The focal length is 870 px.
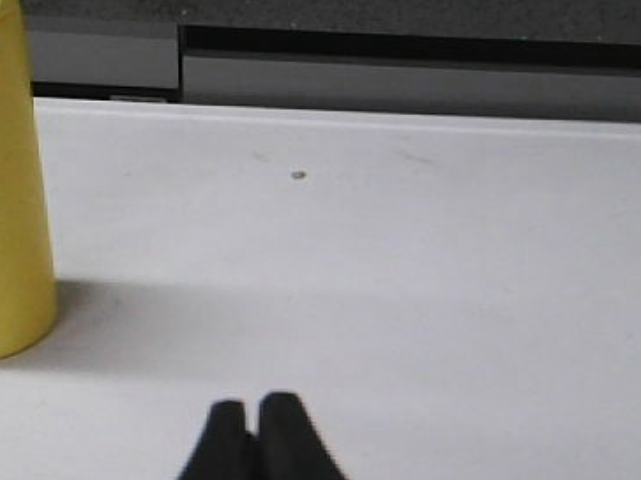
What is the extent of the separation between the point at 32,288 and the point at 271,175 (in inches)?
7.32

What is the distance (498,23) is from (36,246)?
0.325m

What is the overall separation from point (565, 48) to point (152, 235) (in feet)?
1.012

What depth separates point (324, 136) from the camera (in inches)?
21.59

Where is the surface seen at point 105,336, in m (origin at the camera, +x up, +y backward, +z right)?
(-0.042, -0.374, -0.094)

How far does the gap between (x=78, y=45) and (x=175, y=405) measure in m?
0.316

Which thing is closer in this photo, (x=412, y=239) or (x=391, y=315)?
(x=391, y=315)

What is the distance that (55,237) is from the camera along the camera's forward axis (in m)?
0.437

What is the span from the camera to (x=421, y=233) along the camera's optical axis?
0.461 meters

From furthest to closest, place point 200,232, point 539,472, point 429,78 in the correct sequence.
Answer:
point 429,78 → point 200,232 → point 539,472

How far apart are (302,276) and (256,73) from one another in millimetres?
203

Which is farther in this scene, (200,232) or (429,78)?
(429,78)

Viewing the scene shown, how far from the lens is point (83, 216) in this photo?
1.497 ft

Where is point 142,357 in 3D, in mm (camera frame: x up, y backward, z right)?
(-50, -365, -76)

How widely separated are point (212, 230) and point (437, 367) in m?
0.145

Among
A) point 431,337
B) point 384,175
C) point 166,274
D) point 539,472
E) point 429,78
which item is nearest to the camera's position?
point 539,472

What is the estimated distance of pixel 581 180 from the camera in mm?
518

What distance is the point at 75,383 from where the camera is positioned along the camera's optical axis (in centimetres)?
34.9

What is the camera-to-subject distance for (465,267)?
43.7 cm

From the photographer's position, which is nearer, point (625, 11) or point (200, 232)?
point (200, 232)

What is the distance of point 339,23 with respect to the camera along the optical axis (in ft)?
1.768

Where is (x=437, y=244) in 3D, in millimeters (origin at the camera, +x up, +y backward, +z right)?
(-2, -454, 60)

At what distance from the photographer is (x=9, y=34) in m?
0.295
